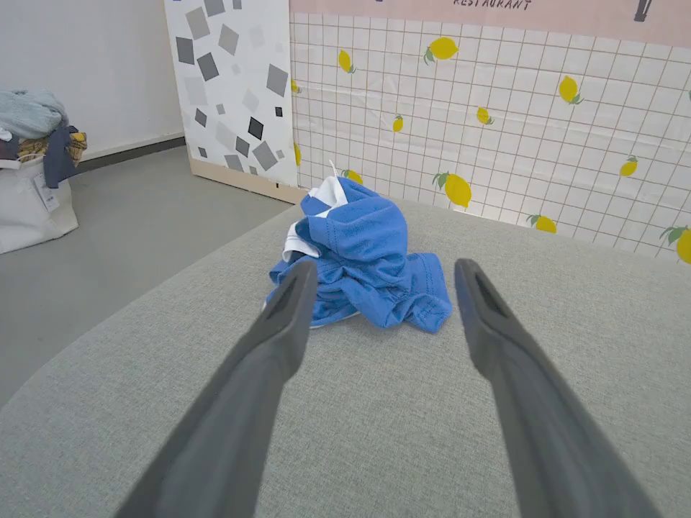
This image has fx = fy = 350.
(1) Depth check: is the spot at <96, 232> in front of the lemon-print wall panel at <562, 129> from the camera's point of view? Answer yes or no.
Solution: No.
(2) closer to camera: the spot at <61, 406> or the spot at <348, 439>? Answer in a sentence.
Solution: The spot at <61, 406> and the spot at <348, 439> differ in depth, and the closer of them is the spot at <348, 439>.
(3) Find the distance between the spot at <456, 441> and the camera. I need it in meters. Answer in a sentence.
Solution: The spot at <456, 441> appears at a camera distance of 0.218 m.
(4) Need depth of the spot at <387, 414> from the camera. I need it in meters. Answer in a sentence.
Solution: The z-distance from the camera to the spot at <387, 414> is 0.236 m.
